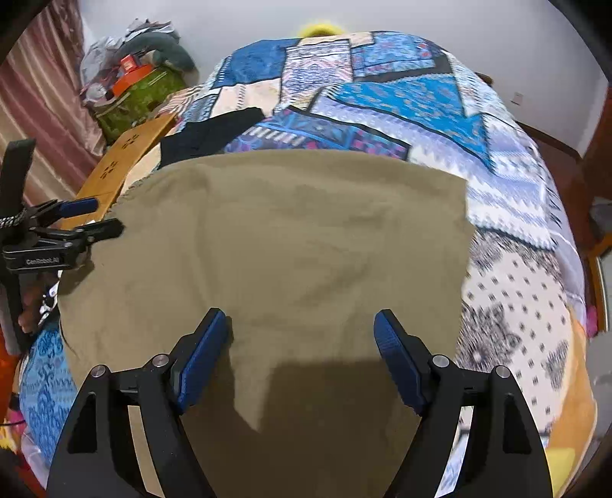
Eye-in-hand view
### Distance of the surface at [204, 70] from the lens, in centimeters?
116.5 centimeters

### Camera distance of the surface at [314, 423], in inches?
3.6 inches

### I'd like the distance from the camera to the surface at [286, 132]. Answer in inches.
9.2 inches

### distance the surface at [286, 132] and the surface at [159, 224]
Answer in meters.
0.161 meters

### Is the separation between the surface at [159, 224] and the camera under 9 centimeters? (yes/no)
No

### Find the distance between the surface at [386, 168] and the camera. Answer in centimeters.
20.1 centimeters

